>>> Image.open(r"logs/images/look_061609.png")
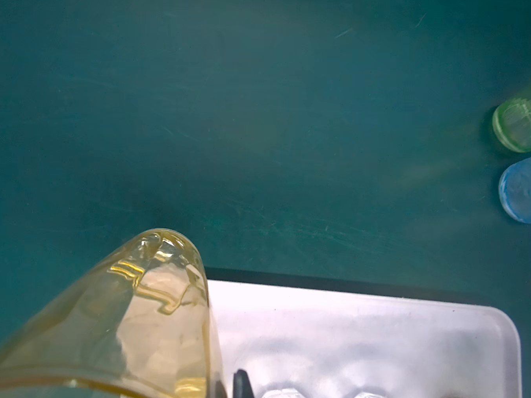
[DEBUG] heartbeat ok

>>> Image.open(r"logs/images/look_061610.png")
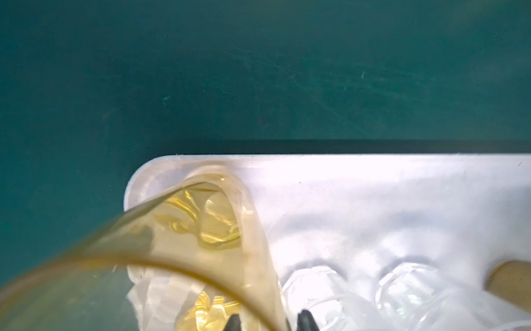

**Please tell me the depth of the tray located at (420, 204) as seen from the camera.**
0.206 m.

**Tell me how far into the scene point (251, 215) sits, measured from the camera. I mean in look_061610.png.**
0.191 m.

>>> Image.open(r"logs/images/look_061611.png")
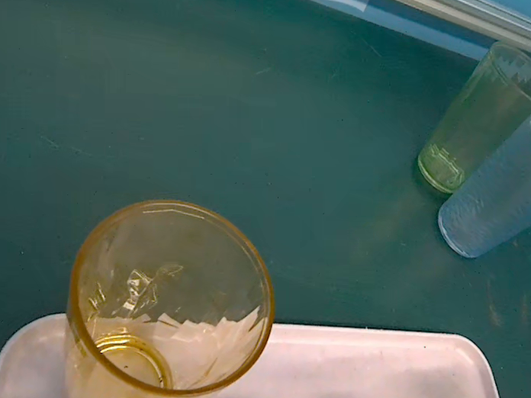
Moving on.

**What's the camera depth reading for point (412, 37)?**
0.677 m.

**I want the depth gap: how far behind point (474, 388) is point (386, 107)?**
0.151 m.

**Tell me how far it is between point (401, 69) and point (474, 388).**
0.364 m.

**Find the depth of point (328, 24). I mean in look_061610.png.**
0.192 m.

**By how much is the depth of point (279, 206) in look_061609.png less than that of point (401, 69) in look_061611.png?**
0.362 m.

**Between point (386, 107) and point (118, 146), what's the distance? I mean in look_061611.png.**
0.305 m.

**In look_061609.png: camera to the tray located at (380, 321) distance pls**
0.267 m.

